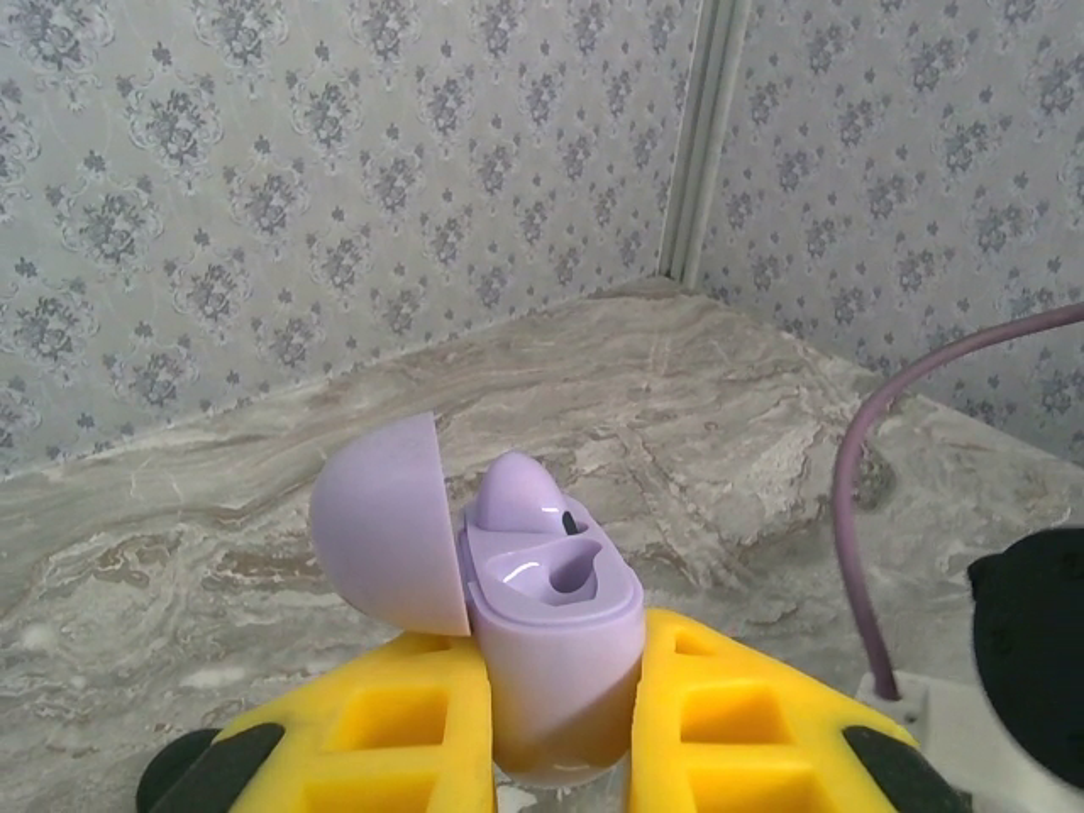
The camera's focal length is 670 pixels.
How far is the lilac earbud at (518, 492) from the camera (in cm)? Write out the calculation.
Real size ~ 1.2 cm
Opposite edges: (479, 491), (564, 494)
Size in the image = sqrt((564 - 479)**2 + (494 - 491)**2) = 85 px
Depth = focal length * real size / size in the image = 670 * 1.2 / 85 = 9.5 cm
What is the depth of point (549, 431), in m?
0.589
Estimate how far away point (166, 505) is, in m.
0.478
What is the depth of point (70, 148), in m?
0.442
